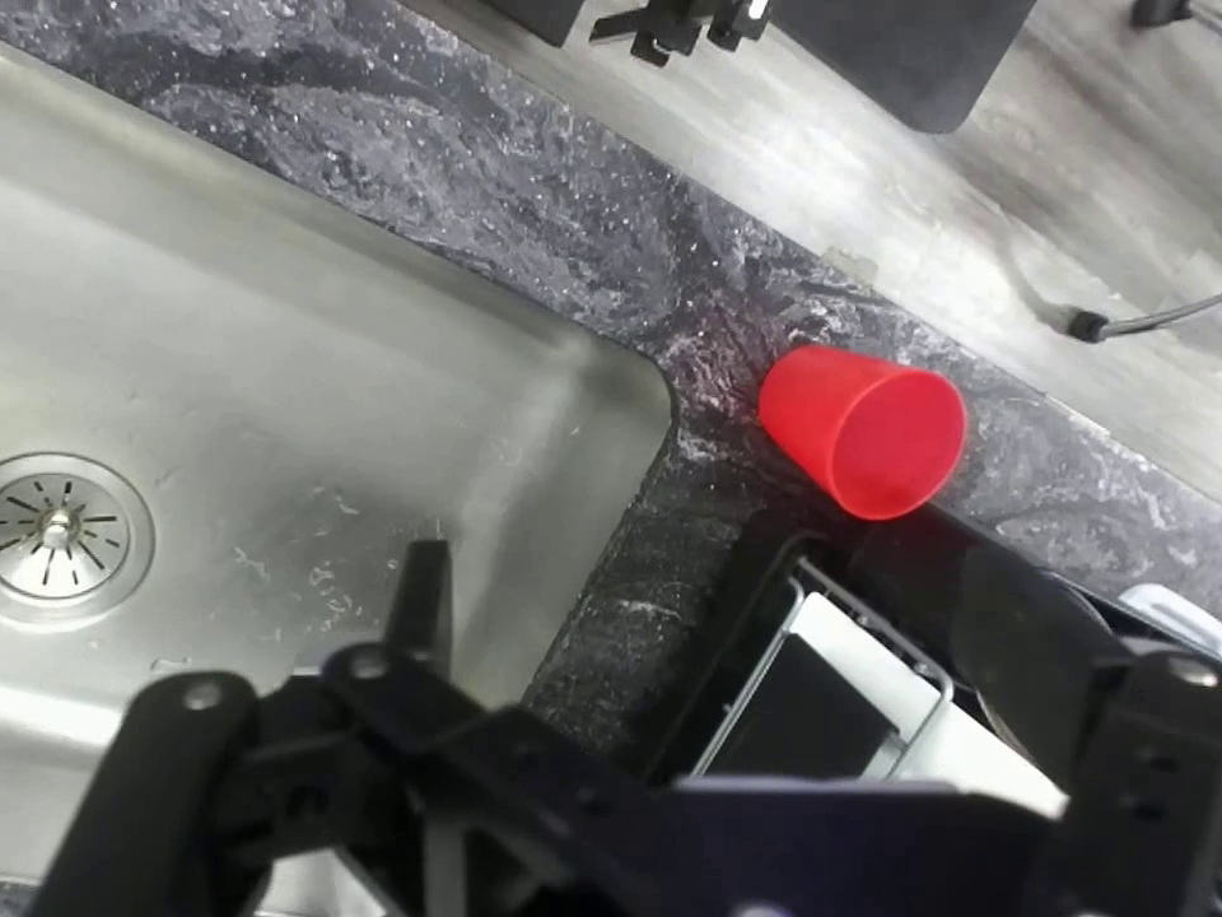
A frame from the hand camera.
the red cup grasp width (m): 0.103
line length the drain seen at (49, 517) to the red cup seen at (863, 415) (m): 0.486
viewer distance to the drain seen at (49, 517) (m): 0.581
